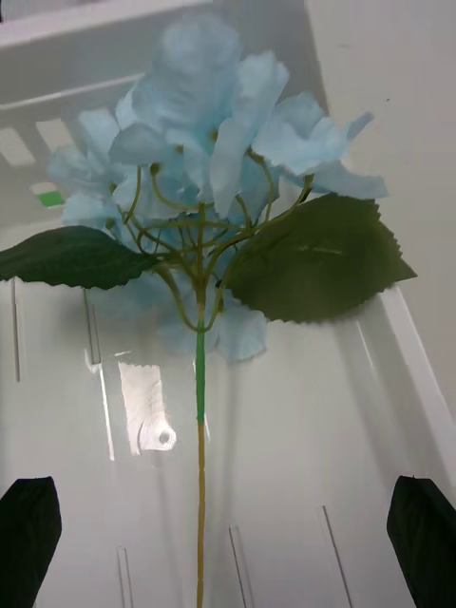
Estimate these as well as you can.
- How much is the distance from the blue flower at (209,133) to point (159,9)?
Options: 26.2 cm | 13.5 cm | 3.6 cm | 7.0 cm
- 7.0 cm
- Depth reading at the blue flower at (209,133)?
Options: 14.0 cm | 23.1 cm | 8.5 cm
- 14.0 cm
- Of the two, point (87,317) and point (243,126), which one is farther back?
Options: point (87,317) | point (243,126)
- point (87,317)
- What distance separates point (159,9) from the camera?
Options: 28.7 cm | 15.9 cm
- 15.9 cm
